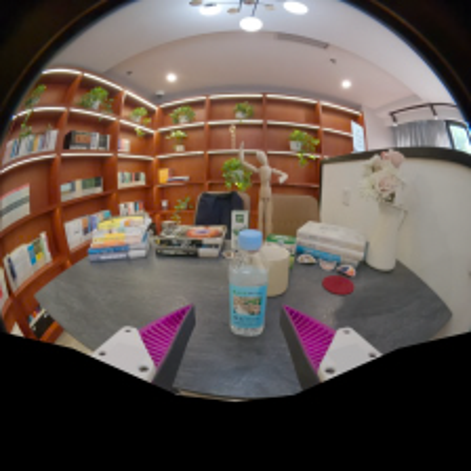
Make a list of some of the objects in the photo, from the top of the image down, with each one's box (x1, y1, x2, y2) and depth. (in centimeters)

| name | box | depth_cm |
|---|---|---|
| green potted plant | [233, 101, 254, 120] | 208.5 |
| green potted plant | [170, 105, 196, 124] | 214.6 |
| green potted plant | [130, 107, 147, 124] | 184.1 |
| green potted plant | [166, 130, 187, 151] | 229.2 |
| green potted plant | [288, 130, 320, 166] | 206.0 |
| wooden mannequin figure | [240, 143, 288, 240] | 52.8 |
| green potted plant | [223, 158, 252, 191] | 228.9 |
| beige chair | [271, 193, 320, 236] | 116.5 |
| green potted plant | [170, 196, 193, 223] | 272.5 |
| white flower vase | [366, 202, 404, 271] | 41.9 |
| clear plastic water bottle | [229, 229, 267, 336] | 23.9 |
| white cylindrical container | [261, 244, 290, 296] | 40.1 |
| red round coaster | [322, 275, 353, 294] | 39.1 |

